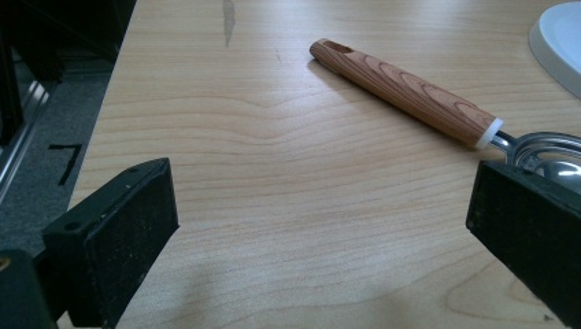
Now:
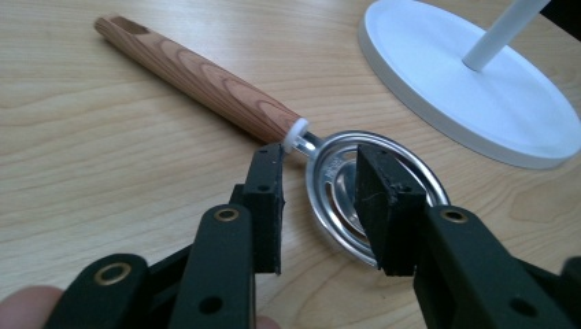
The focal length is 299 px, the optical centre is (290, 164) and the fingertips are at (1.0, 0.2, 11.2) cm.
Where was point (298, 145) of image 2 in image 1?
[492, 142]
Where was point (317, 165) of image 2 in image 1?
[514, 160]
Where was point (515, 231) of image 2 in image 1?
out of view
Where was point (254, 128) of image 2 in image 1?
[451, 126]
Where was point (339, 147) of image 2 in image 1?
[533, 146]
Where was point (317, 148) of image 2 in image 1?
[513, 146]
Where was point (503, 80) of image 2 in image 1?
out of view
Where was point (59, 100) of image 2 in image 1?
[295, 102]
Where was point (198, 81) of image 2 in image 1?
[399, 87]
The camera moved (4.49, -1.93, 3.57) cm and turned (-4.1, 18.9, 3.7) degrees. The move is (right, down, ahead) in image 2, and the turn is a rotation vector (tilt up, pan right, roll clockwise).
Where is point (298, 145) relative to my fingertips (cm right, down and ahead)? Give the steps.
In image 1: (492, 142)
Lens distortion: small
Without the rotation = (492, 142) rotated by (4.1, -18.9, -3.7) degrees = (370, 116)
Disparity in x = 370 − 298 = 72 px
Pixels from centre = 370 − 290 = 80 px
Depth = (focal length × move right − pixels from centre × move ahead) / disparity = (299 × 4.49 − 80 × 3.57) / 72 = (1342.51 − 285.6) / 72 = 1056.91 / 72 = 14.7 cm
Right of the camera = (x − centre x) × depth / focal length = (298 − 290) × 14.7 / 299 = 0.4 cm
Down from the camera = (y − centre y) × depth / focal length = (145 − 164) × 14.7 / 299 = -0.9 cm
Offset = (right, down, depth) − fingertips = (0.4, -0.9, 14.7) − (1.0, 0.2, 11.2) = (-0.6, -1.1, 3.5) cm
Between the fingers? no
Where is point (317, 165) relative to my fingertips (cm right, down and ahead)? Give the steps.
In image 1: (514, 160)
Lens distortion: small
Without the rotation = (514, 160) rotated by (4.1, -18.9, -3.7) degrees = (386, 131)
Disparity in x = 386 − 317 = 69 px
Pixels from centre = 386 − 290 = 96 px
Depth = (focal length × move right − pixels from centre × move ahead) / disparity = (299 × 4.49 − 96 × 3.57) / 69 = (1342.51 − 342.72) / 69 = 999.79 / 69 = 14.5 cm
Right of the camera = (x − centre x) × depth / focal length = (317 − 290) × 14.5 / 299 = 1.3 cm
Down from the camera = (y − centre y) × depth / focal length = (165 − 164) × 14.5 / 299 = 0.0 cm
Offset = (right, down, depth) − fingertips = (1.3, 0.0, 14.5) − (1.0, 0.2, 11.2) = (0.3, -0.2, 3.3) cm
Between the fingers? no
